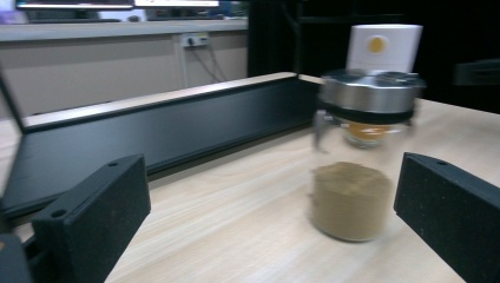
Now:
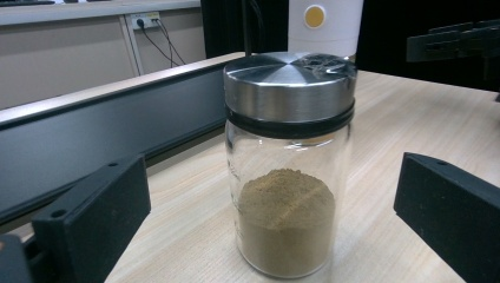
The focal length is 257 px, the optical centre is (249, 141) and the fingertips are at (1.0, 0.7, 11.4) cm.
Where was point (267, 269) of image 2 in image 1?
[334, 231]
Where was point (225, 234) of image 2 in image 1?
[296, 208]
